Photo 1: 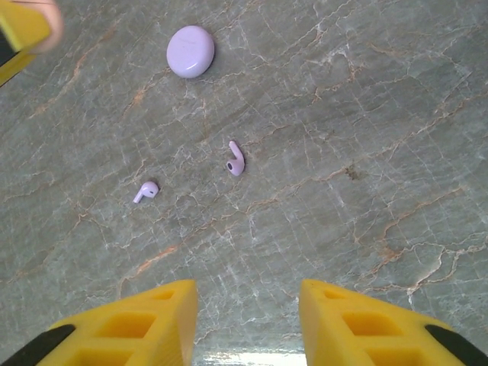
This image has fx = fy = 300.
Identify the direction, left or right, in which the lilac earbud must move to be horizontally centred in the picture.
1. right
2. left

1.

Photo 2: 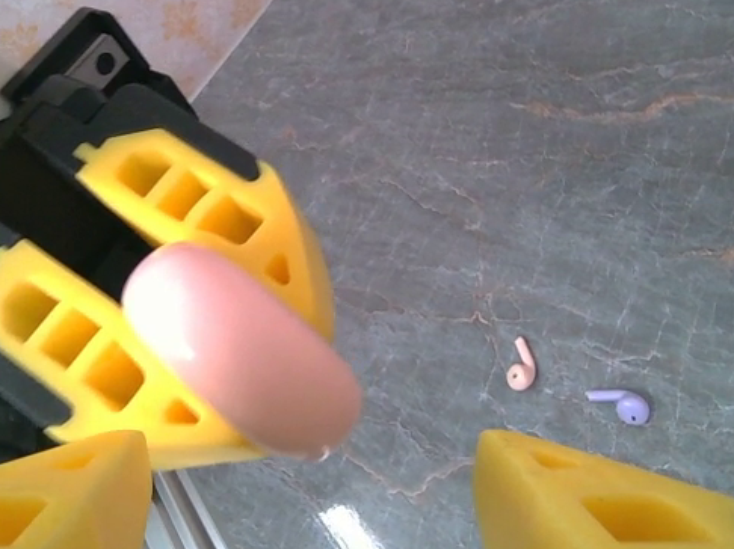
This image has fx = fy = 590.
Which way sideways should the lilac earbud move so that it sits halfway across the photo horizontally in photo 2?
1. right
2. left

2.

